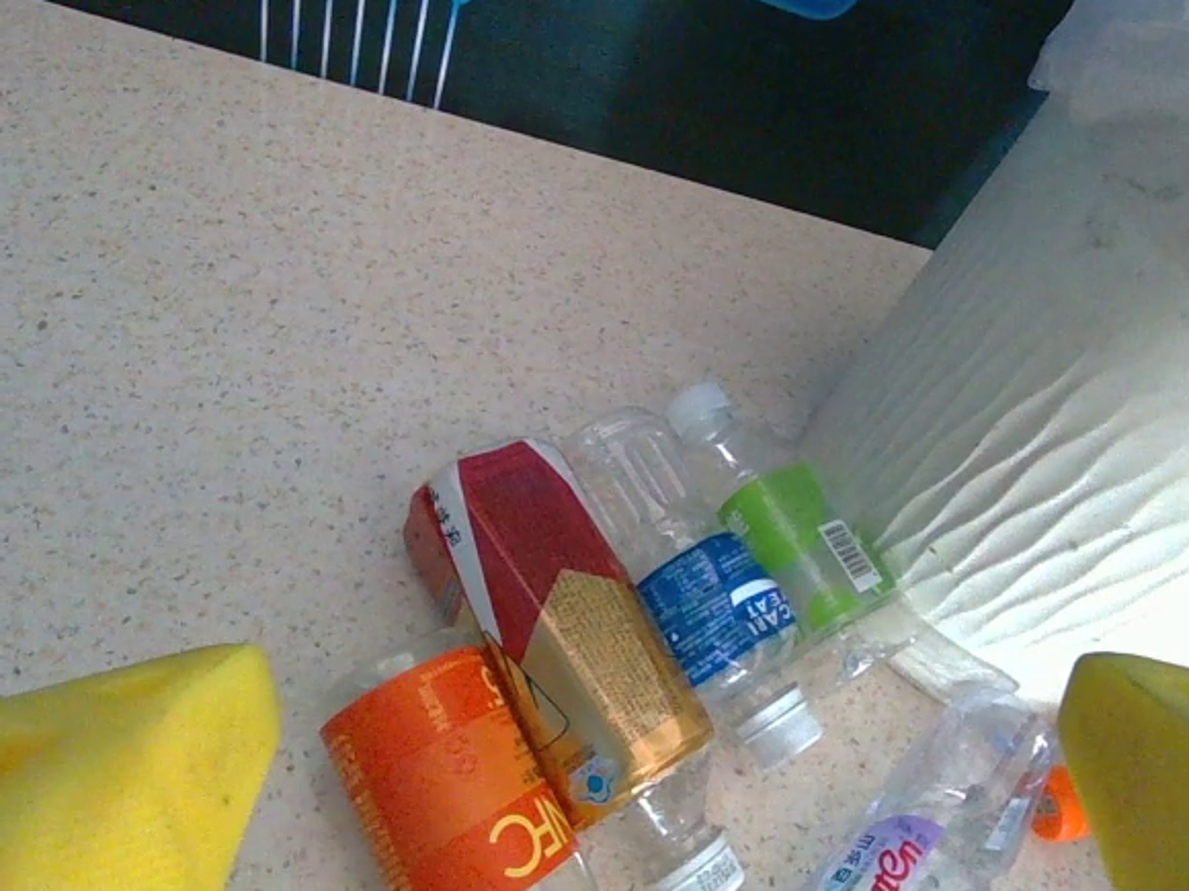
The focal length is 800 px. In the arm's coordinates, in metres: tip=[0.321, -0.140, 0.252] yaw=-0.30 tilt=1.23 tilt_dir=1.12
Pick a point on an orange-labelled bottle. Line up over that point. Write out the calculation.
Orange-labelled bottle: at (441, 818)
Going straight down, the gripper lands: below the picture
Gap right in the picture: about 0.004 m
Gap up in the picture: about 0.028 m
Picture right, in the arm's axes = (cos(yaw), sin(yaw)) = (cos(-0.30), sin(-0.30)) = (0.955, -0.296)
Picture up, in the arm's axes = (-sin(yaw), cos(yaw)) = (0.296, 0.955)
Move = gap right * picture right + gap up * picture up = 0.004 * (0.955, -0.296) + 0.028 * (0.296, 0.955) = (0.012, 0.026) m
Goal = tip + move = (0.321, -0.140) + (0.012, 0.026) = (0.333, -0.114) m
Length of the move = sqrt(0.012^2 + 0.026^2) = 0.029 m
Lined up before moving (within 0.02 m)? 0.029 >= 0.02, so no
